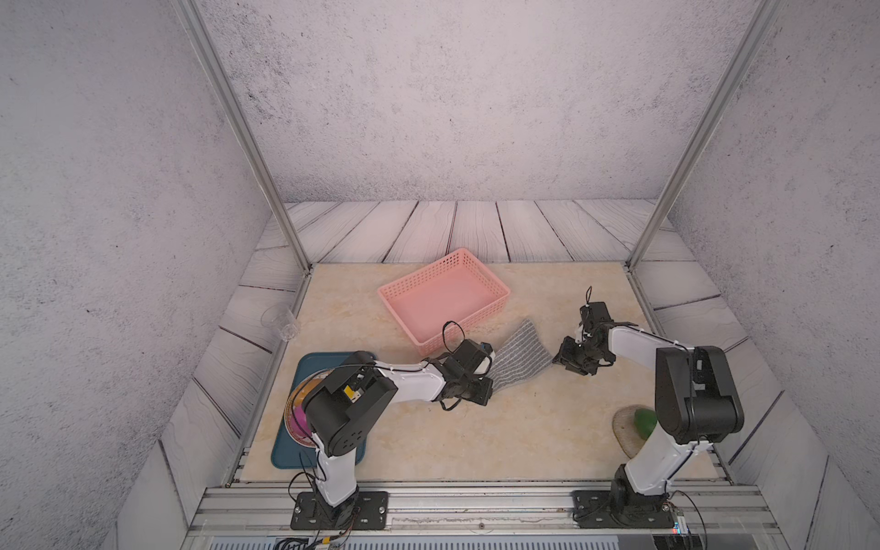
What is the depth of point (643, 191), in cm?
105.5
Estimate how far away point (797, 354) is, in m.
0.68
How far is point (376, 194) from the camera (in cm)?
106.9
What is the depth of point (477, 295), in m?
1.14
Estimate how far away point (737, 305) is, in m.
0.82
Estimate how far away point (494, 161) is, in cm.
98.4
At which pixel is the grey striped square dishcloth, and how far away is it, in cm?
(522, 353), 93.0 cm
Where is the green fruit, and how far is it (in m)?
(645, 419), 0.868 m
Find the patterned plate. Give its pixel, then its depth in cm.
(295, 422), 51.2 cm
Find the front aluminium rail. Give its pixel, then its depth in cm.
(704, 510), 75.7 cm
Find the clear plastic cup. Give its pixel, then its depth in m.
(278, 319), 1.043 m
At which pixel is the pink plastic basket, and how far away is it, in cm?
(457, 288), 113.8 cm
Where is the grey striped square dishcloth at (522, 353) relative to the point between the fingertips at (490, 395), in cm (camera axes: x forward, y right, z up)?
1.6, 8.7, 11.0
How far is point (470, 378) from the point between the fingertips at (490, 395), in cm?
14.4
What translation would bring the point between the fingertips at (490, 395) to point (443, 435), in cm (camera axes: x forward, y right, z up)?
-5.9, -12.2, -7.9
